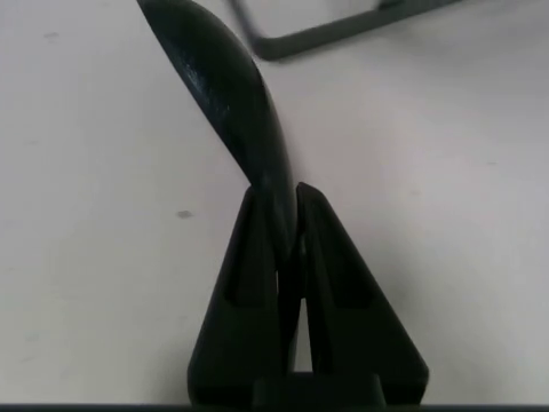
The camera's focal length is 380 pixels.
| measured depth of the spot at pixel (30, 246) (millimeters) | 109 |
| the spot at pixel (522, 245) depth (millimeters) | 131 |
| the spot at pixel (38, 65) distance from lens (millimeters) | 116 |
| the spot at pixel (173, 88) depth (from camera) (millimeters) | 121 |
| the spot at pixel (237, 197) depth estimate (millimeters) | 120 |
| the spot at pixel (201, 250) observed depth (millimeters) | 116 |
| sensor-to-spot at pixel (197, 196) distance (millimeters) | 118 |
